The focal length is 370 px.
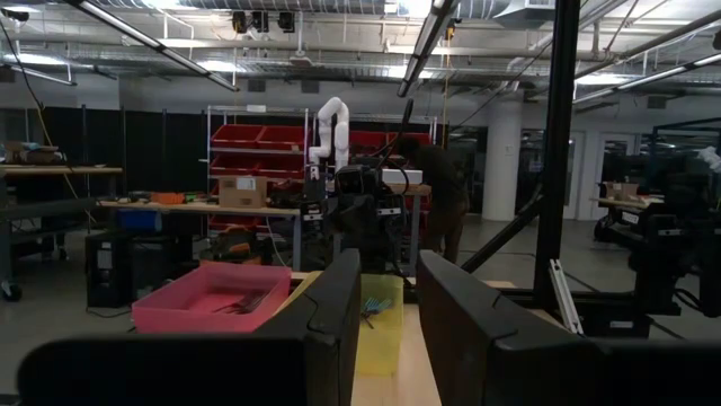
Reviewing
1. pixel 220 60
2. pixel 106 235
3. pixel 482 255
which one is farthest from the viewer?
pixel 220 60

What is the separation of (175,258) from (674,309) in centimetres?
296.4

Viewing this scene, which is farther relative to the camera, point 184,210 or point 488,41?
point 488,41

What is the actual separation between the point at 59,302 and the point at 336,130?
2477 millimetres

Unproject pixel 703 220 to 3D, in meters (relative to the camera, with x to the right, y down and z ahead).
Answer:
(0.685, 0.028, 0.725)

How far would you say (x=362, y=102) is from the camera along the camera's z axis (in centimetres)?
503.3

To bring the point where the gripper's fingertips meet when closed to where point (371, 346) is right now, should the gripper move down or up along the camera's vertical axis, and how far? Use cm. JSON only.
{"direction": "down", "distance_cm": 17.1}

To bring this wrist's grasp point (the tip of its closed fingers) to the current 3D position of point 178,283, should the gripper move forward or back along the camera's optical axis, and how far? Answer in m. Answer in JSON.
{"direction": "forward", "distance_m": 0.544}

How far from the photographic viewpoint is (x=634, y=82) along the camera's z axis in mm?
4441

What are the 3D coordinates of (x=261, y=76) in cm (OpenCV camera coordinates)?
(-137.6, -177.2, 494.9)

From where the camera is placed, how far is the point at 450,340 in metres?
0.08

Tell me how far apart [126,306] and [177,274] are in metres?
0.44

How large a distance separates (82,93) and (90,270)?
3381mm

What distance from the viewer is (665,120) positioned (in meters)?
4.92

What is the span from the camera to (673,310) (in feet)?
2.45

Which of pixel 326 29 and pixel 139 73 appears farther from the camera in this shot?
pixel 139 73

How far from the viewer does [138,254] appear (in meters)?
2.73

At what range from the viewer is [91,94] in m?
4.87

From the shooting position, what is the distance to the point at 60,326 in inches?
93.53

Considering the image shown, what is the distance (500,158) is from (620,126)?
168.2 centimetres

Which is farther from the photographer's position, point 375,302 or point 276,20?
point 276,20

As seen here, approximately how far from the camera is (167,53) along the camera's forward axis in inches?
156.81

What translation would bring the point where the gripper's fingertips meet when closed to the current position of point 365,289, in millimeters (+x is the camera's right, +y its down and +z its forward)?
(-5, 146, 619)

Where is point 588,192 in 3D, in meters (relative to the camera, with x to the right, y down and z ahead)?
(3.110, -0.194, 4.988)

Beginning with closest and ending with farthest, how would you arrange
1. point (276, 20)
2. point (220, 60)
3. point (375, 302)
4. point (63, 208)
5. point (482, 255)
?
point (375, 302) < point (482, 255) < point (63, 208) < point (276, 20) < point (220, 60)

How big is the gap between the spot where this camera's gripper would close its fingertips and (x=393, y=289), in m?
0.63

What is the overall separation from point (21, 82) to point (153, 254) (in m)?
3.18
